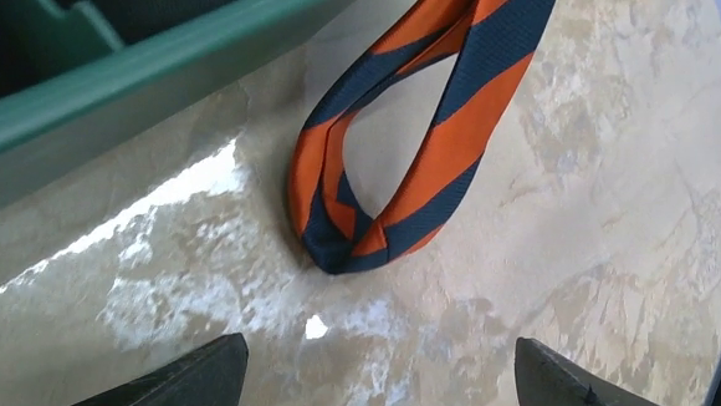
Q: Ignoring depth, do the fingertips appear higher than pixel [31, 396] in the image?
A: yes
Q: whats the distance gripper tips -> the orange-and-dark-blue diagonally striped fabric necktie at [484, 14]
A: 0.098 m
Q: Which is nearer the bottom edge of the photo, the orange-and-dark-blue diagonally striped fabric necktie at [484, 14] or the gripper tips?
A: the gripper tips
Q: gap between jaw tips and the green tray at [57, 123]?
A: 0.103 m
